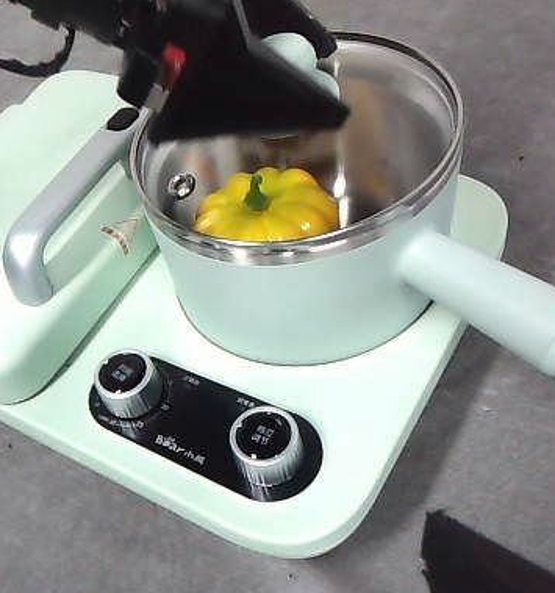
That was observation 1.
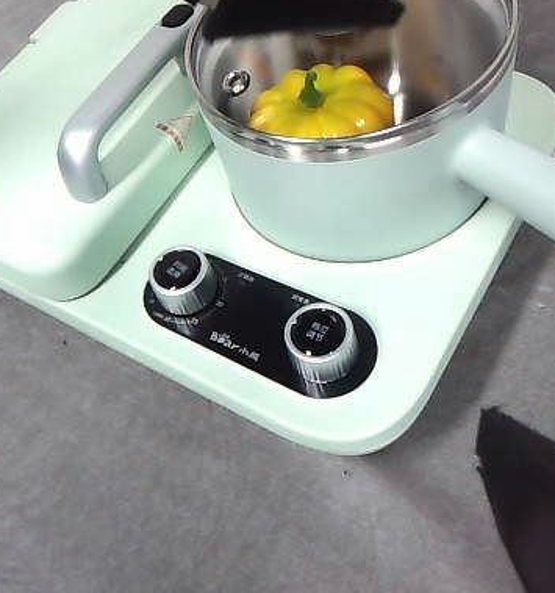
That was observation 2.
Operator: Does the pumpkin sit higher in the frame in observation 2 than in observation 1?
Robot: yes
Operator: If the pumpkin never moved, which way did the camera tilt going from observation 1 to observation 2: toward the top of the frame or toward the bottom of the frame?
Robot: toward the bottom of the frame
